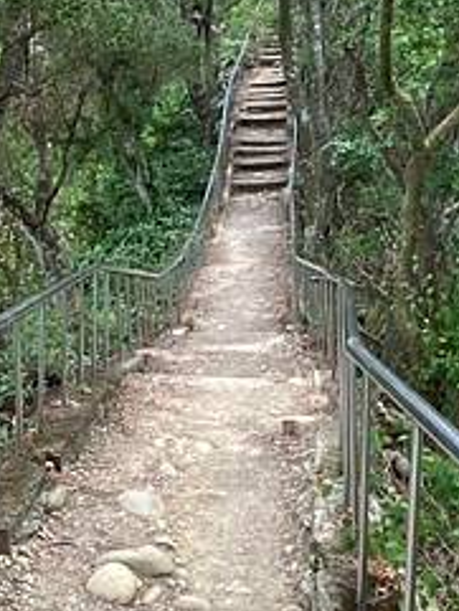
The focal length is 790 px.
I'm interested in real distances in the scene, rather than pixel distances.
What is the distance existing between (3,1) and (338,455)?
3.51 meters

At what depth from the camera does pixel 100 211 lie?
46.7ft

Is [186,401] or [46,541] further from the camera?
[186,401]

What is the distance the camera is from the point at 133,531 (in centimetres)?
332

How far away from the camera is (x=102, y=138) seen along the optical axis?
11961mm

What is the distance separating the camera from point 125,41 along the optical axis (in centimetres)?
812

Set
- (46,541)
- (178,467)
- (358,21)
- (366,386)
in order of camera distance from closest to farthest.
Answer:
(366,386) → (46,541) → (178,467) → (358,21)

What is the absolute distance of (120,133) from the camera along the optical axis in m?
12.5

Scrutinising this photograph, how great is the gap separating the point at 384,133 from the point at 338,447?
3.42 m

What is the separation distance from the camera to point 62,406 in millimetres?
4525

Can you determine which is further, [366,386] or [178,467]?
[178,467]

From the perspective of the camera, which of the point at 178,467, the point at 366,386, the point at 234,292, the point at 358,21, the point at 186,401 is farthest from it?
the point at 234,292

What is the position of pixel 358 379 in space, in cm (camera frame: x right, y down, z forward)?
(46, 26, 289)

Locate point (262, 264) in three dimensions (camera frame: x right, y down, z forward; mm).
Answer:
(496, -650, 12267)

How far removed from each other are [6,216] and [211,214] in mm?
4110

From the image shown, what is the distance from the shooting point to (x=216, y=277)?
38.6 feet

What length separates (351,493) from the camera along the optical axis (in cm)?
299

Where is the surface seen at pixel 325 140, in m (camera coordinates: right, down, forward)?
(1.05, -1.82, 8.61)

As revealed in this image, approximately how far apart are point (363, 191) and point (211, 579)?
6091 millimetres

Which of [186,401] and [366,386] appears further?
[186,401]

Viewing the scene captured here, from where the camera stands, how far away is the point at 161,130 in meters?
15.5

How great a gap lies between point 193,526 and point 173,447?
0.91 metres

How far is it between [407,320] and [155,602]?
2.26 m
